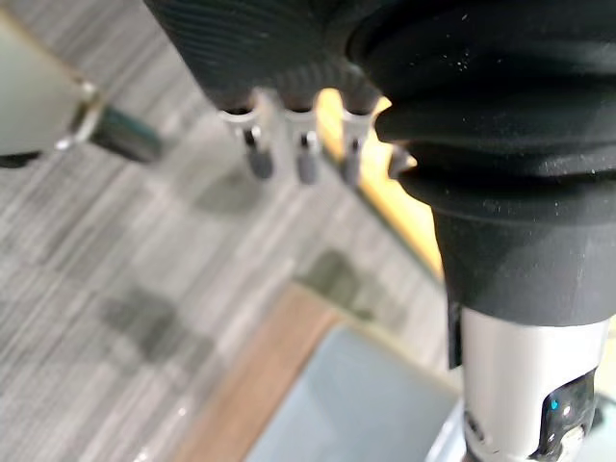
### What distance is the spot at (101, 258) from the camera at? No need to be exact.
Maybe 0.49 meters.

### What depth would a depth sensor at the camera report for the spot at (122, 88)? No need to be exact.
0.45 meters from the camera.

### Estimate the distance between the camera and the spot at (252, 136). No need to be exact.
It's 0.14 meters away.

